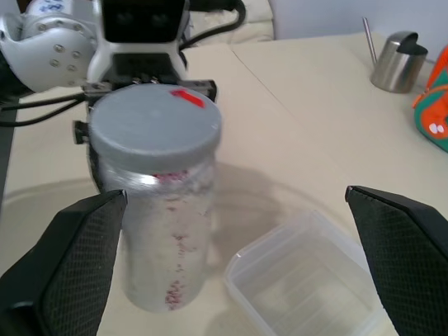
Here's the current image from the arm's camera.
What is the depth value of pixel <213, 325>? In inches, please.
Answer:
Close to 10.5 inches.
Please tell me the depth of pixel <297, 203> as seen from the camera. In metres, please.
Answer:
0.379 metres.
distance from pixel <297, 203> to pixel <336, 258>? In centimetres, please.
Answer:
Approximately 7.7 centimetres.
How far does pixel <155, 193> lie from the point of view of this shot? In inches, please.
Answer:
Roughly 4.5 inches.
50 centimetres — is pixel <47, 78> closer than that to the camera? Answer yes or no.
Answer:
yes
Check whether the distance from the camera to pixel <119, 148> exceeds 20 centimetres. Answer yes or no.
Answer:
no
